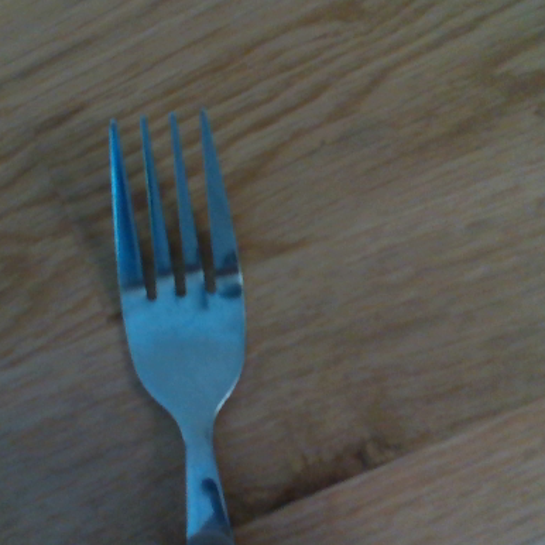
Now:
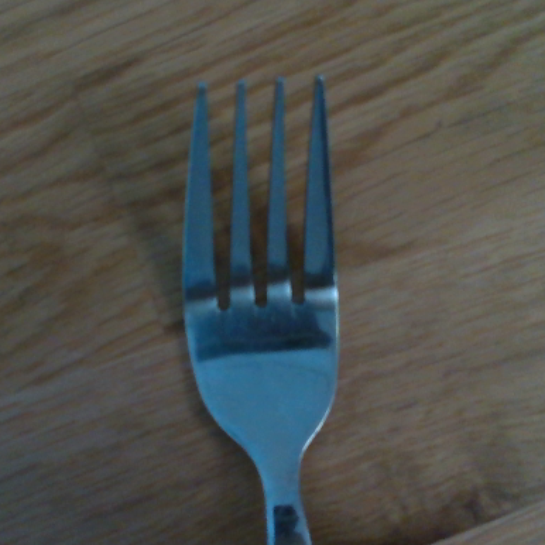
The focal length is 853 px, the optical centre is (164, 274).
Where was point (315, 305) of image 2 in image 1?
[224, 293]
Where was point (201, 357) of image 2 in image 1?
[135, 340]
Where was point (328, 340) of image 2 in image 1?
[235, 321]
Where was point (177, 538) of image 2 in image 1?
[120, 485]
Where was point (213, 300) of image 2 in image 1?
[143, 293]
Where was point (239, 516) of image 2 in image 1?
[169, 466]
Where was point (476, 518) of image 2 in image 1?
[365, 465]
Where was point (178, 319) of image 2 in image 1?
[118, 310]
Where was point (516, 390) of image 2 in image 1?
[395, 357]
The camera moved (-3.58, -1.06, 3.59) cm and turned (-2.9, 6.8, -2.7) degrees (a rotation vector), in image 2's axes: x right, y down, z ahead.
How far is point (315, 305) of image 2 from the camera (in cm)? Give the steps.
Same point in image 1: (224, 293)
Lens distortion: small
Without the rotation = (224, 293) rotated by (2.9, -6.8, 2.7) degrees = (123, 250)
Disparity in x = 123 - 315 = -192 px
Pixels from centre = 123 - 164 = -41 px
Depth = (focal length · move right - pixels from centre · move ahead) / disparity = (853 · (-3.58) - (-41) · 3.59) / (-192) = (-3053.74 - (-147.19)) / (-192) = -2906.55 / (-192) = 15.1 cm
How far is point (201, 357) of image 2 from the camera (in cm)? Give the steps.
Same point in image 1: (135, 340)
Lens distortion: small
Without the rotation = (135, 340) rotated by (2.9, -6.8, 2.7) degrees = (31, 293)
Disparity in x = 31 - 201 = -170 px
Pixels from centre = 31 - 164 = -133 px
Depth = (focal length · move right - pixels from centre · move ahead) / disparity = (853 · (-3.58) - (-133) · 3.59) / (-170) = (-3053.74 - (-477.47)) / (-170) = -2576.27 / (-170) = 15.2 cm
